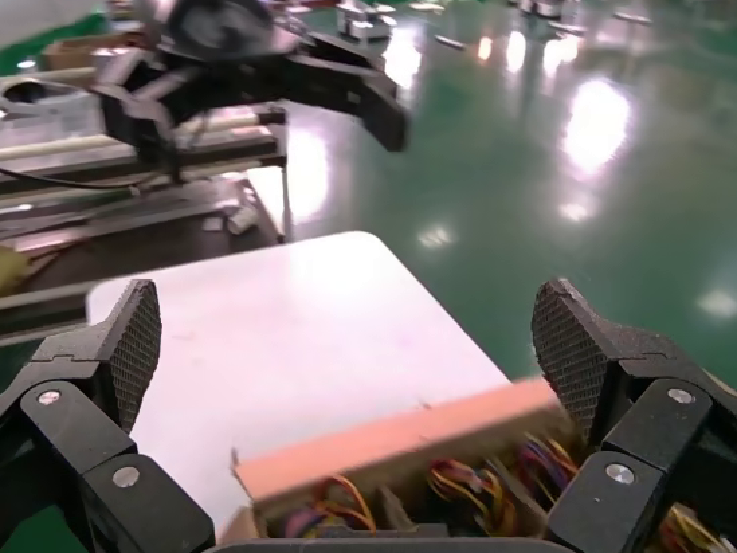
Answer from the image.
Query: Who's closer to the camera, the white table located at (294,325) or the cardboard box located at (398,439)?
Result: the cardboard box
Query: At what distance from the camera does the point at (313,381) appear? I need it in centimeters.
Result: 83.0 centimeters
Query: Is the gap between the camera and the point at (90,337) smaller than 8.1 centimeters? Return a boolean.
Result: false
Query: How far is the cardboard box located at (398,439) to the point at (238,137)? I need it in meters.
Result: 1.026 meters
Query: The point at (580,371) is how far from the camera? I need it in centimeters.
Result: 12.9 centimeters
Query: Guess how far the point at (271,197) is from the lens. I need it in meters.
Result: 1.823 meters
